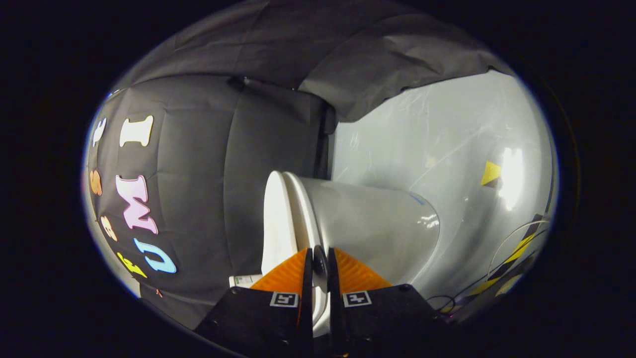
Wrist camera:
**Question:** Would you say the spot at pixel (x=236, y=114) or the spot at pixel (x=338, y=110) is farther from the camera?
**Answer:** spot at pixel (x=338, y=110)

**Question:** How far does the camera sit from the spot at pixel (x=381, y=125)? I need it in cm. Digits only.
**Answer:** 49.4

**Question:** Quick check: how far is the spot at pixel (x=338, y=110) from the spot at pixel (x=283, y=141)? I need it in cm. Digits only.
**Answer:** 33.2

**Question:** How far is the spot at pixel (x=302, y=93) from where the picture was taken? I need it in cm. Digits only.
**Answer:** 69.7

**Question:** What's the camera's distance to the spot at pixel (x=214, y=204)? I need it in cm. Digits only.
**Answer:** 59.6

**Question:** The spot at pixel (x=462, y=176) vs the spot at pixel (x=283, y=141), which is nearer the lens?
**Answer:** spot at pixel (x=462, y=176)

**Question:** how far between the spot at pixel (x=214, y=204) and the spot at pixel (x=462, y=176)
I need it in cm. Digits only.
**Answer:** 85.2

